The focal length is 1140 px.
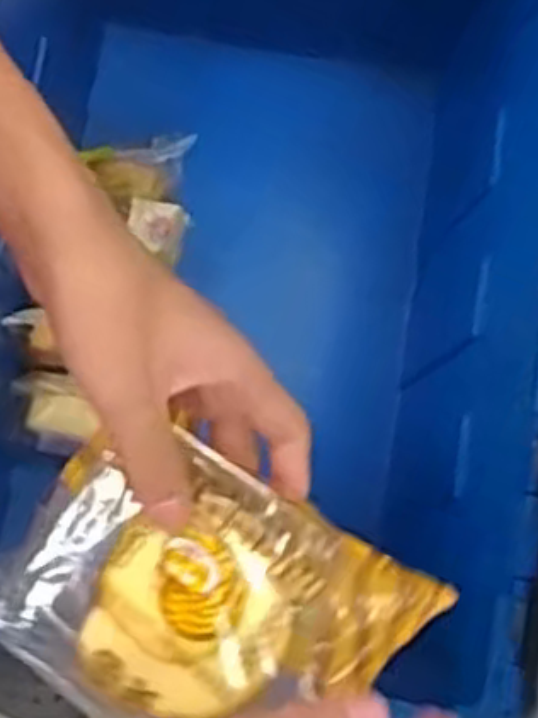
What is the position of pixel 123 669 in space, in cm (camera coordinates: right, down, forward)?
(-5.6, 11.8, 43.7)

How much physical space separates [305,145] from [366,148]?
0.188 feet

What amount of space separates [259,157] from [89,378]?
687 mm

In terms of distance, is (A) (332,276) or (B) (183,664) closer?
(B) (183,664)

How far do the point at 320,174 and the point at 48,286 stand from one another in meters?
0.673

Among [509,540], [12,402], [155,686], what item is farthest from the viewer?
[12,402]

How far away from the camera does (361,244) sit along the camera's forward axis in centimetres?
107.3

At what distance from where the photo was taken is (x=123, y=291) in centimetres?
41.7

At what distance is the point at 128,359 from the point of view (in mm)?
419

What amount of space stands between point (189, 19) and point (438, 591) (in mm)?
731

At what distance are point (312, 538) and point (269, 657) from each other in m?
0.047

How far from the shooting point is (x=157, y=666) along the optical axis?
0.438 meters

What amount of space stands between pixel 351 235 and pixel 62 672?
2.294ft

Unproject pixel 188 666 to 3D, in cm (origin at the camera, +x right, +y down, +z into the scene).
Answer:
(-3.1, 11.7, 43.8)

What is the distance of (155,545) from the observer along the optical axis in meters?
0.443

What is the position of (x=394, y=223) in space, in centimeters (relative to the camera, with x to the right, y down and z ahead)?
(11.4, -12.5, 105.5)

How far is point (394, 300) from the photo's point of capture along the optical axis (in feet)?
3.542

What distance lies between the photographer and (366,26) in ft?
3.245

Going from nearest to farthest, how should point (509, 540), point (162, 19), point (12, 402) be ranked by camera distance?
point (509, 540) → point (12, 402) → point (162, 19)

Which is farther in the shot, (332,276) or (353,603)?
(332,276)

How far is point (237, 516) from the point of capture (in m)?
0.445

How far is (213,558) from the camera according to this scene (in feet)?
1.451
